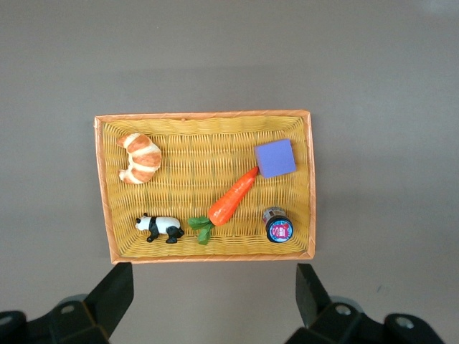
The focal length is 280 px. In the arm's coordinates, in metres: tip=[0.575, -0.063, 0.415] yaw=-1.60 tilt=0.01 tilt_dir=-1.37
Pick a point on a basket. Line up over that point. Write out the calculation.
Basket: pixel (206, 147)
Spot straight below the gripper: (225, 187)
Gap right in the image ~ -0.037 m
Gap up in the image ~ 0.085 m
Image right, in the arm's axes = (cos(yaw), sin(yaw)) = (cos(-1.60), sin(-1.60)) = (-0.029, -1.000)
Image up, in the arm's axes = (-sin(yaw), cos(yaw)) = (1.000, -0.029)
Move = gap right * image right + gap up * image up = -0.037 * (-0.029, -1.000) + 0.085 * (1.000, -0.029) = (0.086, 0.035) m
New position = tip + move = (0.575, -0.063) + (0.086, 0.035) = (0.661, -0.028) m
Length of the move = sqrt(0.086**2 + 0.035**2) = 0.093 m
Lined up to begin with (within 0.02 m)? 0.093 >= 0.02, so no
